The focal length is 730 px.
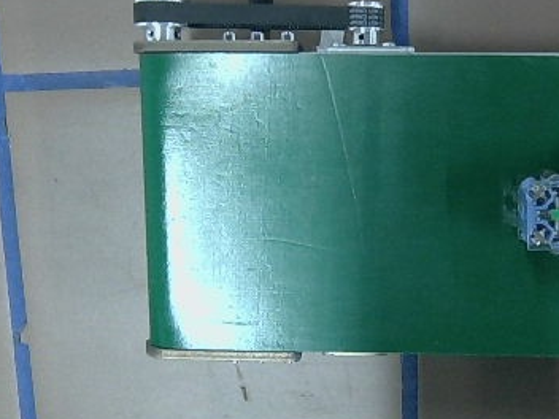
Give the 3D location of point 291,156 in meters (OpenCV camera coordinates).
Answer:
(0.006, -0.026, 0.363)

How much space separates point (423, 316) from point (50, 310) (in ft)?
0.78

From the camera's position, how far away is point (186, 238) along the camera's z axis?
1.231 feet

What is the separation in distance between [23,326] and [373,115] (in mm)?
265

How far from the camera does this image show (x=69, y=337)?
47.2 centimetres

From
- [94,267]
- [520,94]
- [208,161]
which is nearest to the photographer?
[520,94]

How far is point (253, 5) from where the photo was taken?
1.202ft

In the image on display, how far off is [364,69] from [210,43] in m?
0.07

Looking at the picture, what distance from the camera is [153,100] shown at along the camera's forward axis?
0.37m

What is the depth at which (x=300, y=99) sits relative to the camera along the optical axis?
0.36 m

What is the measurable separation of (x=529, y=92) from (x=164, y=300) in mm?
209

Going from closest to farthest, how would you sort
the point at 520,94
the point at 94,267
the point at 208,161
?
the point at 520,94
the point at 208,161
the point at 94,267

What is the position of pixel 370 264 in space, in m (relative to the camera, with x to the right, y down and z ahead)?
(0.046, 0.028, 0.366)

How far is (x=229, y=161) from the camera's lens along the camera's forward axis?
0.37m

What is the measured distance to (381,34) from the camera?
1.365 ft

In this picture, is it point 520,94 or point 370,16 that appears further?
point 370,16

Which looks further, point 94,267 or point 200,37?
point 94,267

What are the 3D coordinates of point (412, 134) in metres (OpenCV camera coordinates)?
(0.065, -0.037, 0.355)

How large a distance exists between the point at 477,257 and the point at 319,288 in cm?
8.0

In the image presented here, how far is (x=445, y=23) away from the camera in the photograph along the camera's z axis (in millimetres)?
412

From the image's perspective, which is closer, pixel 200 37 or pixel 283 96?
pixel 283 96

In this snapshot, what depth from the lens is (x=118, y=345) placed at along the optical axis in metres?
0.47

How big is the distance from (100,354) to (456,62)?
0.28 metres
